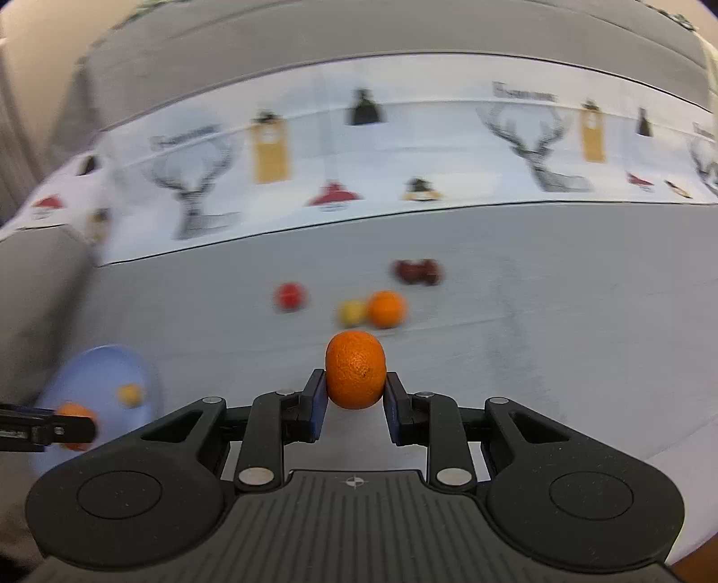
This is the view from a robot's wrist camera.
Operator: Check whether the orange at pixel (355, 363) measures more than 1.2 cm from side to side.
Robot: Yes.
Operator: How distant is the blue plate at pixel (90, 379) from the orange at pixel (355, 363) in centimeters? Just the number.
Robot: 36.7
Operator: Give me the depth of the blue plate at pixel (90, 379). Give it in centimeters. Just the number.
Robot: 29.9
